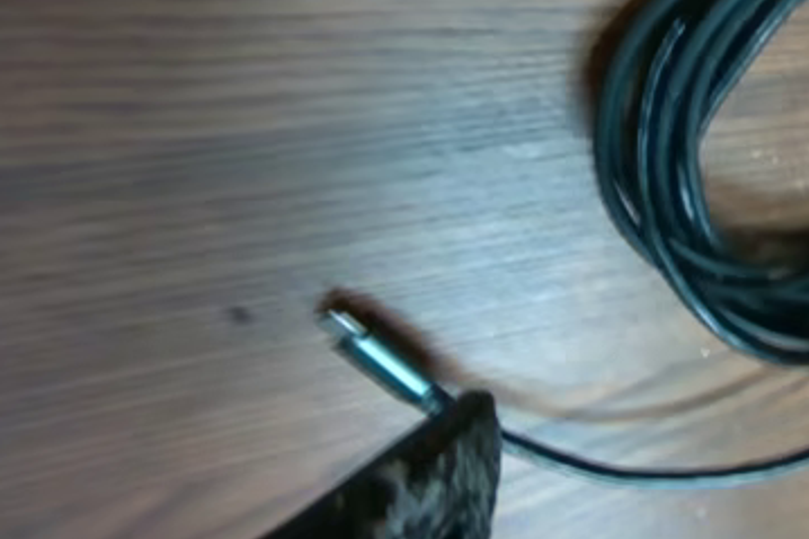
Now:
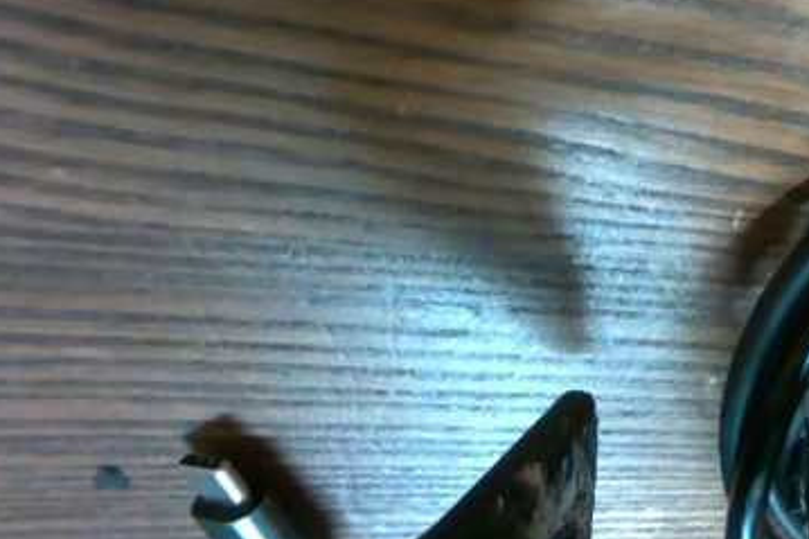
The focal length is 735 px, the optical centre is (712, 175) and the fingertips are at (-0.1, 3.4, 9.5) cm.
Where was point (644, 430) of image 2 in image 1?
[576, 219]
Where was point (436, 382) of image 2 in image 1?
[430, 210]
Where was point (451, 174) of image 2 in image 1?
[400, 66]
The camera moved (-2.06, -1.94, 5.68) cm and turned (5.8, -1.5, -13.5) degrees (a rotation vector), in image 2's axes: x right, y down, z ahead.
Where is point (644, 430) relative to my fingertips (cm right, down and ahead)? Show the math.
In image 1: (576, 219)
Lens distortion: small
With the camera's turn undone = (576, 219) rotated by (-5.8, 1.5, 13.5) degrees = (579, 262)
Parallax in y = 262 - 430 = -168 px
Pixels from centre = 262 - 175 = 87 px
Depth = (focal length * move down - pixels from centre * move ahead) / parallax = (735 * (-1.94) - 87 * 5.68) / (-168) = (-1425.9 - 494.16) / (-168) = -1920.06 / (-168) = 11.4 cm
Right of the camera = (x - centre x) * depth / focal length = (644 - 712) * 11.4 / 735 = -1.1 cm
Down from the camera = (y - centre y) * depth / focal length = (430 - 175) * 11.4 / 735 = 4.0 cm
Offset = (right, down, depth) - fingertips = (-1.1, 4.0, 11.4) - (-0.1, 3.4, 9.5) = (-1.0, 0.6, 1.9) cm
Would the fingertips close on that exact spot? maybe
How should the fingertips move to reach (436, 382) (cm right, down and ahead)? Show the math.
In image 1: (430, 210)
Lens distortion: small
With the camera's turn undone = (430, 210) rotated by (-5.8, 1.5, 13.5) degrees = (441, 219)
Parallax in y = 219 - 382 = -163 px
Pixels from centre = 219 - 175 = 44 px
Depth = (focal length * move down - pixels from centre * move ahead) / parallax = (735 * (-1.94) - 44 * 5.68) / (-163) = (-1425.9 - 249.92) / (-163) = -1675.82 / (-163) = 10.3 cm
Right of the camera = (x - centre x) * depth / focal length = (436 - 712) * 10.3 / 735 = -3.9 cm
Down from the camera = (y - centre y) * depth / focal length = (382 - 175) * 10.3 / 735 = 2.9 cm
Offset = (right, down, depth) - fingertips = (-3.9, 2.9, 10.3) - (-0.1, 3.4, 9.5) = (-3.8, -0.5, 0.8) cm
Would the fingertips close on that exact spot? maybe
